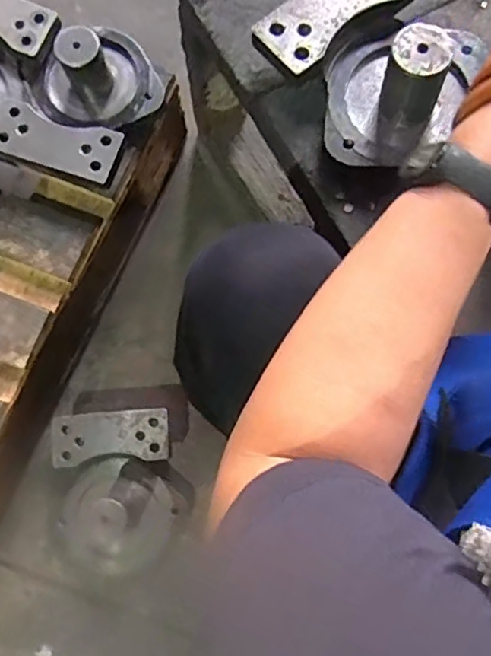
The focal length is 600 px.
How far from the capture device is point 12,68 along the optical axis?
76.1cm

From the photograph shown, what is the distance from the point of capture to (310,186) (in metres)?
0.546

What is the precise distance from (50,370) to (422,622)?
699 mm

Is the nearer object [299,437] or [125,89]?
[299,437]

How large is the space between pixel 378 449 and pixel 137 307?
614 mm

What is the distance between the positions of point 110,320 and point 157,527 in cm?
27.8

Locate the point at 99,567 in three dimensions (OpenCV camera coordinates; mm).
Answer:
(-182, 301, 758)

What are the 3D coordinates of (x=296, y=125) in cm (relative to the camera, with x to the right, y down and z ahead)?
(4.7, -18.5, 55.9)

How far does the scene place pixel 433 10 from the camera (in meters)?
0.585

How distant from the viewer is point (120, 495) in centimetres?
77.0

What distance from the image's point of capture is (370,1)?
53.5 centimetres

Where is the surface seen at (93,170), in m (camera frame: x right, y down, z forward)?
(-0.169, -0.175, 0.695)

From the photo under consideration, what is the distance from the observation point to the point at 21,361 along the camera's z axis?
2.276 ft

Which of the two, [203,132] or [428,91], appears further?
[203,132]

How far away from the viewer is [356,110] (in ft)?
1.763

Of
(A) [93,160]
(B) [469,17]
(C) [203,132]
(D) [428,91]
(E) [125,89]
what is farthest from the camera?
(C) [203,132]

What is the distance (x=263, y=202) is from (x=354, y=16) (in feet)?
1.013

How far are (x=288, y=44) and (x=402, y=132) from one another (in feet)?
0.406

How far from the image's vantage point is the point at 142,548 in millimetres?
766

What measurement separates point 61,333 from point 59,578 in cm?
31.5

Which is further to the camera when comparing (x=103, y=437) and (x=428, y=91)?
(x=103, y=437)

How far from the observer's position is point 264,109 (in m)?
0.565

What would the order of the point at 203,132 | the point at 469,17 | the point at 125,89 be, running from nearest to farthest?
the point at 469,17 < the point at 125,89 < the point at 203,132
